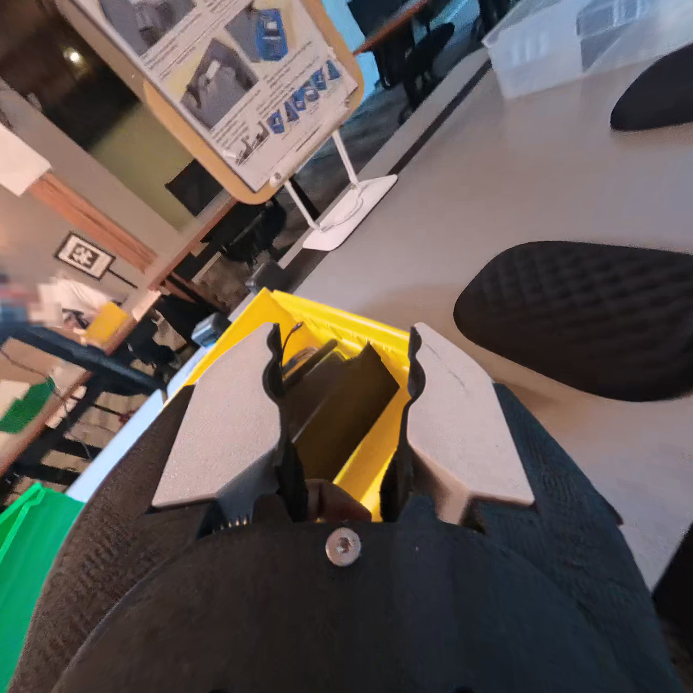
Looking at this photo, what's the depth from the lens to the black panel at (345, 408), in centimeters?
I'd estimate 26 centimeters.
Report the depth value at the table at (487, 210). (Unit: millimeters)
Depth: 391 millimeters.
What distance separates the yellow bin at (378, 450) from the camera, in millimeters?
Around 278 millimeters.
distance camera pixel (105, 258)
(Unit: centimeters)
Maybe 233 centimeters.
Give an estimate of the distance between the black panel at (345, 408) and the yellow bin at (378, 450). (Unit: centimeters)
Straight line: 5 centimeters.
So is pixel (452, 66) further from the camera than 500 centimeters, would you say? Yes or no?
No
